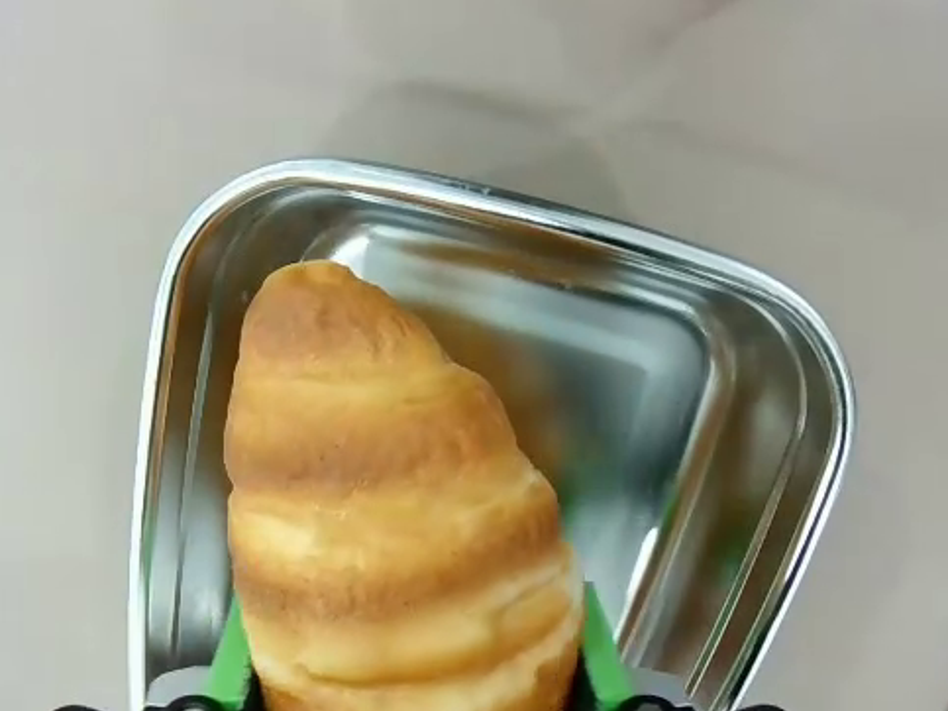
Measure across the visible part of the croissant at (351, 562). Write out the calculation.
Real span ≈ 5.3 cm
Endpoints: (235, 592), (559, 511)
Apparent span = √((559 − 235)² + (592 − 511)²) = 334 px
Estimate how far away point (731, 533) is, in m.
0.163
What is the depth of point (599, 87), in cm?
14.9
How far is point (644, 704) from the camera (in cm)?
9.6
